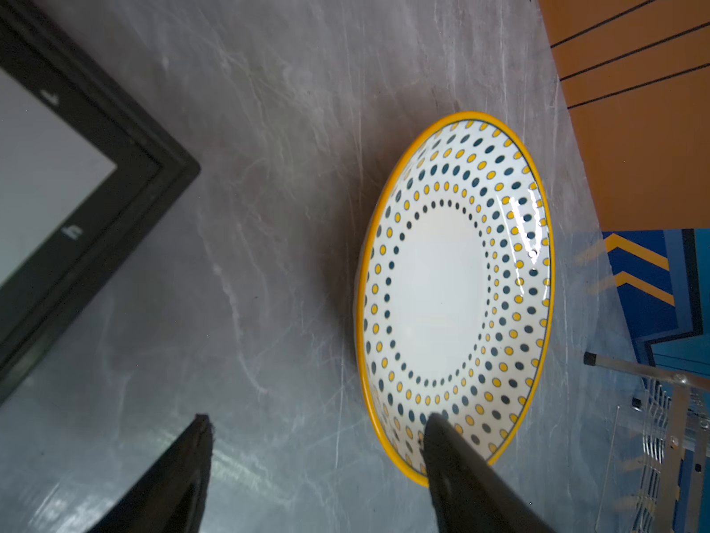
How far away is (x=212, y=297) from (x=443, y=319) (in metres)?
0.152

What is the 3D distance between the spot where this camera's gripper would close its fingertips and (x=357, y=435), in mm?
95

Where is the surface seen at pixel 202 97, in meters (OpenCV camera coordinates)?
(-0.062, -0.064, 0.114)

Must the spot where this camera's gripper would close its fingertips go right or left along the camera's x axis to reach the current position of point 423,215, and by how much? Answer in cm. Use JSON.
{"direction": "right", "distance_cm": 5.3}

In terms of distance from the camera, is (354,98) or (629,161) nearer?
(354,98)

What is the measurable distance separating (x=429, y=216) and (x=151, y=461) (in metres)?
0.183

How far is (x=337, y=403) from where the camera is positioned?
0.166 meters

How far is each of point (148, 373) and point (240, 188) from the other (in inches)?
3.09

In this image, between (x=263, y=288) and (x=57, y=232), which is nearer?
(x=57, y=232)

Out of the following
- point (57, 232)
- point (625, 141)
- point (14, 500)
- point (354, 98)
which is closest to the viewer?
point (57, 232)

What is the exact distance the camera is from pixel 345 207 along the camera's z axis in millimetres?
163

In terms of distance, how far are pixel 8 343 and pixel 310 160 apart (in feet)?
0.406

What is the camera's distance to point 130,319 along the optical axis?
0.102m

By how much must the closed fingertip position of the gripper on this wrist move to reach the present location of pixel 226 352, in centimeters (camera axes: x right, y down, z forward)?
(-4.6, -1.4, 3.0)

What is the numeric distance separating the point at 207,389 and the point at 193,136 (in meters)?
0.098

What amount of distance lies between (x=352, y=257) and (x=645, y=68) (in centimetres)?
37.8

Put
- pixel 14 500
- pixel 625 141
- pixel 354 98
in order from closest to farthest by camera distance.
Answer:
pixel 14 500 → pixel 354 98 → pixel 625 141

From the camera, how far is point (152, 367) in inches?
4.22

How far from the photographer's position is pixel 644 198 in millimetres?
430

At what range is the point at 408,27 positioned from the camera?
0.618 ft

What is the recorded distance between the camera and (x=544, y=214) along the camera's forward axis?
0.791ft

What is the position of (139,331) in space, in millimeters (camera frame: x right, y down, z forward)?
(-81, 23, 104)

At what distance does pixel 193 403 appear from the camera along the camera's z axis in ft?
0.385

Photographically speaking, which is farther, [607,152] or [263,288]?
[607,152]

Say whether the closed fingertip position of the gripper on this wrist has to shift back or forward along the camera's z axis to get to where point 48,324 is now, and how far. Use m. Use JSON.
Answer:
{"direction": "back", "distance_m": 0.031}

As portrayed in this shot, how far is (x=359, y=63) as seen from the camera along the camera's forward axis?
16.5 centimetres

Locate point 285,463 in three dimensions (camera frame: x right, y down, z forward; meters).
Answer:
(-0.035, 0.092, 0.147)
